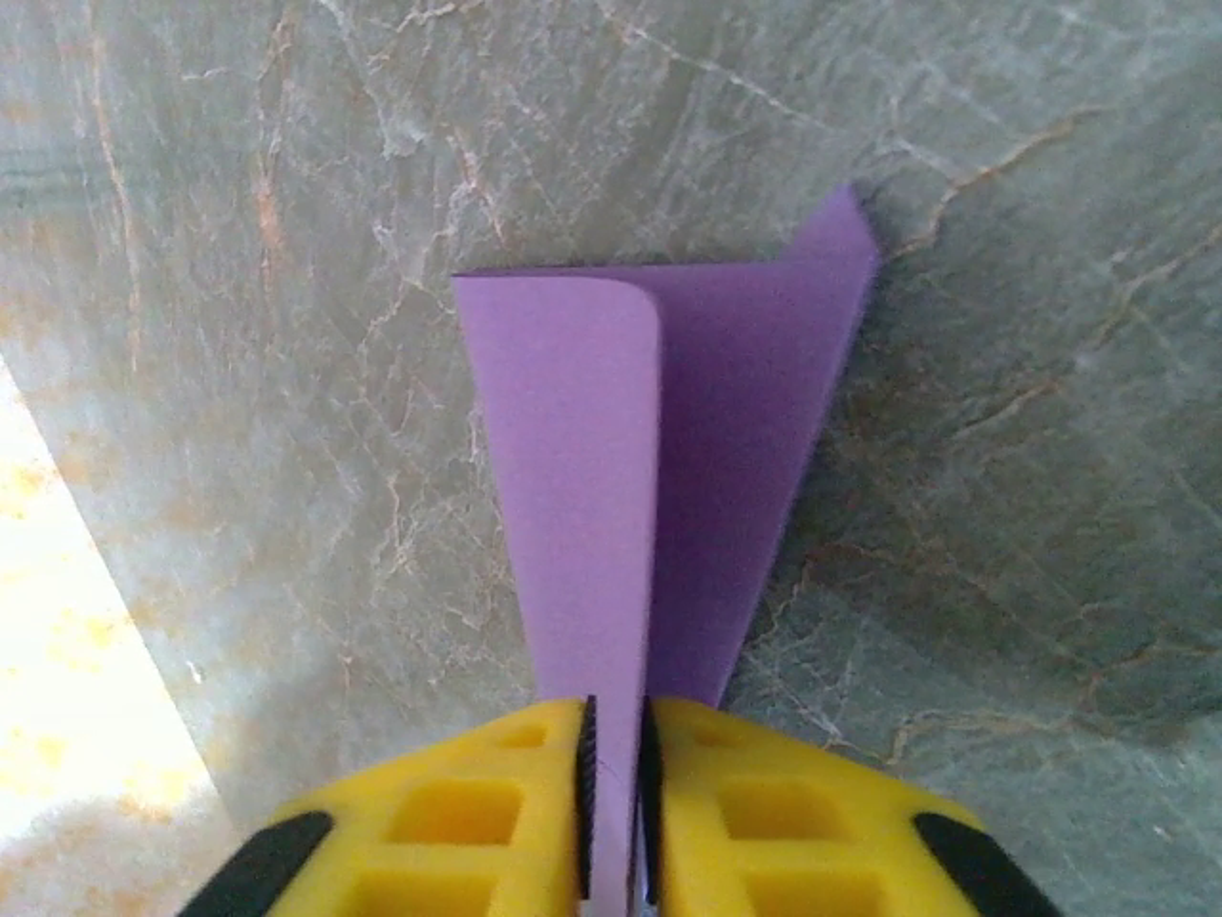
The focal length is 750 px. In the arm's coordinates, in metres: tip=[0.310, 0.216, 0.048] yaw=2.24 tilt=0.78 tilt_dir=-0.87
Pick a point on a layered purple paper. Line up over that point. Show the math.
Layered purple paper: at (655, 400)
Going straight down, the gripper lands at: (755, 626)
Offset right in the image ≈ -0.017 m
Offset up in the image ≈ 0.033 m
Image right, in the arm's axes = (cos(yaw), sin(yaw)) = (cos(2.24), sin(2.24)) = (-0.620, 0.784)
Image up, in the arm's axes = (-sin(yaw), cos(yaw)) = (-0.784, -0.620)
Move = offset right × image right + offset up × image up = -0.017 × (-0.620, 0.784) + 0.033 × (-0.784, -0.620) = (-0.015, -0.034) m
New position = tip + move = (0.310, 0.216) + (-0.015, -0.034) = (0.295, 0.182) m
Length of the move = √((-0.015)² + (-0.034)²) = 0.037 m
Lined up before moving (within 0.02 m)? 0.037 ≥ 0.02, so no
